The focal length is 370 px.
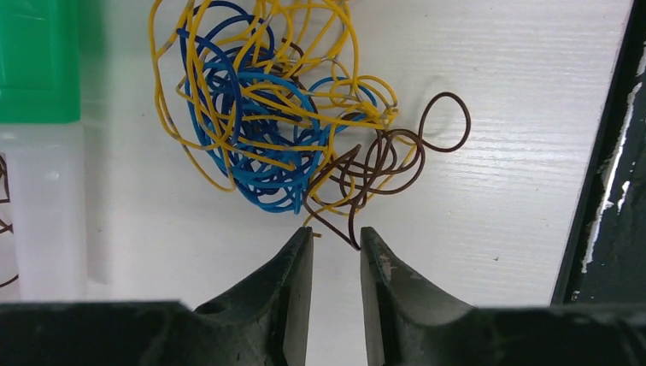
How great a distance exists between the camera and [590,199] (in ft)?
0.570

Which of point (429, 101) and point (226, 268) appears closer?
point (429, 101)

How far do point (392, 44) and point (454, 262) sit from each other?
11.8cm

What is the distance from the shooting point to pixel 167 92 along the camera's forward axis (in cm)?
19.6

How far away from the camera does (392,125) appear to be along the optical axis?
18.0cm

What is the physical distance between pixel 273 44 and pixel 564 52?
13.0 centimetres

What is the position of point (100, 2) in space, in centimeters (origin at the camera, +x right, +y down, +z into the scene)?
(-10.9, -8.9, 18.6)

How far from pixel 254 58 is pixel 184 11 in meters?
0.036

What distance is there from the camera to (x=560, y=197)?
177 mm

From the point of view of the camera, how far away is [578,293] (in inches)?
7.47

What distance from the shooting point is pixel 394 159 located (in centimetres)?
18.4

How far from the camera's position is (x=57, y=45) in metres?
0.164

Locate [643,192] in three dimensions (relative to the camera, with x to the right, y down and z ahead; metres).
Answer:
(0.153, 0.005, 0.167)

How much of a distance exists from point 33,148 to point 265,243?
0.118 meters

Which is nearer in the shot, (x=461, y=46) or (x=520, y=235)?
(x=461, y=46)

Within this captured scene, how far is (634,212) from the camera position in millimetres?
170

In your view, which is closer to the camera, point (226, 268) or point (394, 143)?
point (394, 143)

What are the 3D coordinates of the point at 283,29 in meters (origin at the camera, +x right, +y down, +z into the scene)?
(-0.018, -0.072, 0.174)

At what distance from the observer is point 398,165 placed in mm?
186

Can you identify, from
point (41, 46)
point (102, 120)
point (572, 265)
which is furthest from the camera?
point (102, 120)

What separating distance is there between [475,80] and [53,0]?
0.602ft

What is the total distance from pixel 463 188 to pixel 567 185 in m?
0.050

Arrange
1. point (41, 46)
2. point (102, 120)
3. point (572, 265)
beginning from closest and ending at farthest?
point (41, 46), point (572, 265), point (102, 120)
